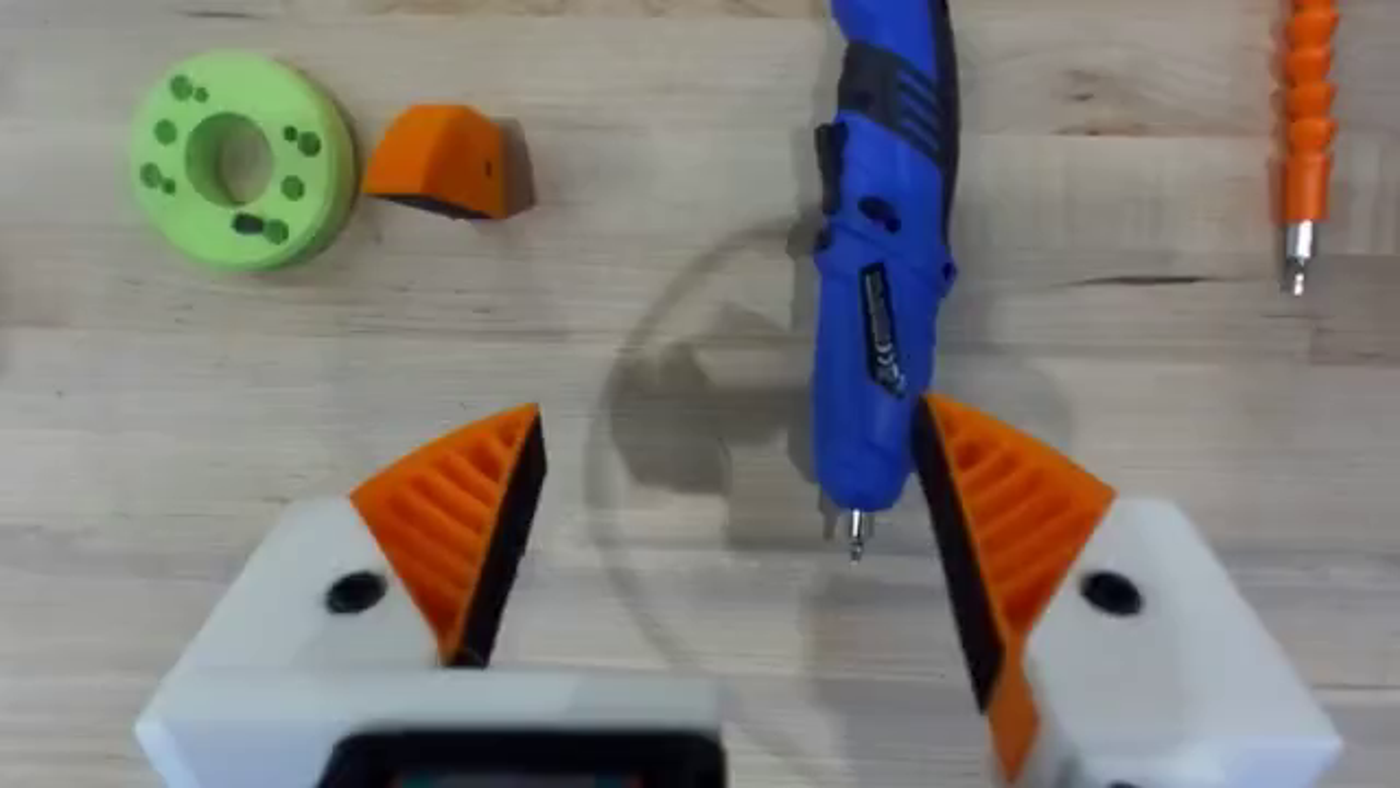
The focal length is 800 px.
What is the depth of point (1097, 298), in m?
0.336
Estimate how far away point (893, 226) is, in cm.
30.0
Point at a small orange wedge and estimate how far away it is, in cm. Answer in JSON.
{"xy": [438, 163], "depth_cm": 27.3}
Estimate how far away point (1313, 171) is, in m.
0.314
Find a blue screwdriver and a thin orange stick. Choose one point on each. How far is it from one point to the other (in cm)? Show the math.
Blue screwdriver: pixel (889, 261), depth ≈ 29.9 cm
Thin orange stick: pixel (1307, 132), depth ≈ 31.3 cm
Gap across the image ≈ 17.5 cm
Depth gap = 31.3 - 29.9 = 1.4 cm
Total distance = sqrt(gap across the image^2 + depth gap^2) = sqrt(17.5^2 + 1.4^2) = 17.6 cm
